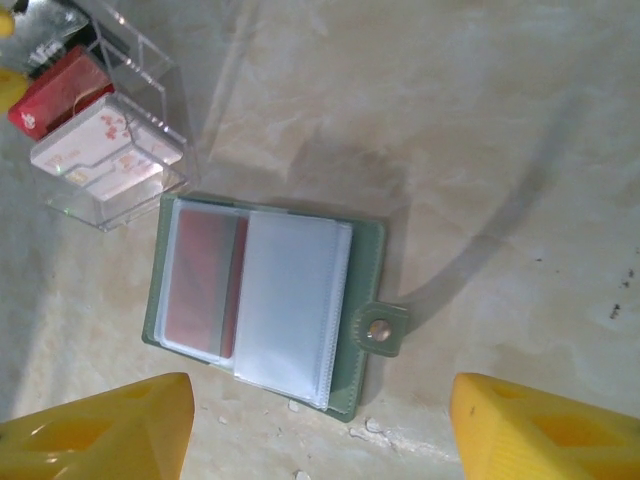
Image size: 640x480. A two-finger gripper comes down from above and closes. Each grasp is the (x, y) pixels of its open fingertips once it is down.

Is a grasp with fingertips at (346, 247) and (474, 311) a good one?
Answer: No

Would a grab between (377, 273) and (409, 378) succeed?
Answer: Yes

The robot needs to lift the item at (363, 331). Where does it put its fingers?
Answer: [[371, 280], [412, 371]]

